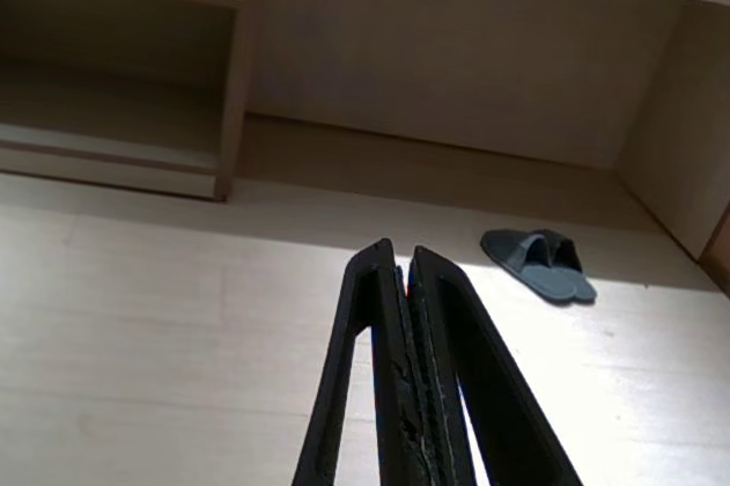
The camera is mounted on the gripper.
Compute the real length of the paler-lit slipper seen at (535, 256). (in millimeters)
I'd say 252 millimeters.
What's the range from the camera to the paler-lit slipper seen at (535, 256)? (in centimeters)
Its depth is about 165.1 centimeters.
